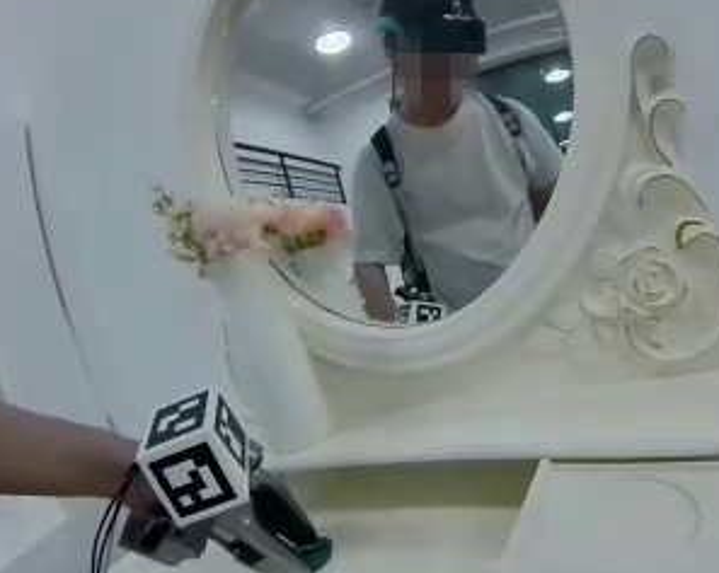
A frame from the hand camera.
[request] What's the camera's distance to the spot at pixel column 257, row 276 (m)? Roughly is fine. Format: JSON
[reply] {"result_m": 0.43}
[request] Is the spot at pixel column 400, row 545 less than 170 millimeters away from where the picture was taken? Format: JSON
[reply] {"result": false}
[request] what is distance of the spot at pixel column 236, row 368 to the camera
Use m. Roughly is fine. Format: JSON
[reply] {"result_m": 0.46}
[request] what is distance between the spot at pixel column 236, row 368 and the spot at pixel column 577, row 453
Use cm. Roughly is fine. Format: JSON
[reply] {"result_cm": 40}
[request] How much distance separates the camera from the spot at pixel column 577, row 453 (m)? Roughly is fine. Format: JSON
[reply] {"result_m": 0.22}
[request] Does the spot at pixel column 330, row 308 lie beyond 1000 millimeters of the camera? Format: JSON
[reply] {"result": false}
